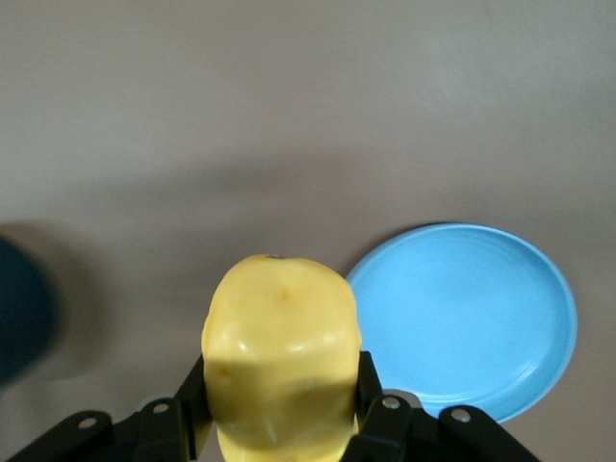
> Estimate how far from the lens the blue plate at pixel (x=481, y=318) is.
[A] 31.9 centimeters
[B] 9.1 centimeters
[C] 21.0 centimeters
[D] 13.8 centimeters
A
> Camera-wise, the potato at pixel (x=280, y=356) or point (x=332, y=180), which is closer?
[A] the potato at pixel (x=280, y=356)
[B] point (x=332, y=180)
A
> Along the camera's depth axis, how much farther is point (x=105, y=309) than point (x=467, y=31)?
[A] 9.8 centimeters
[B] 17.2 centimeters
A
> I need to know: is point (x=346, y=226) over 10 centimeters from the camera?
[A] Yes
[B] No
A
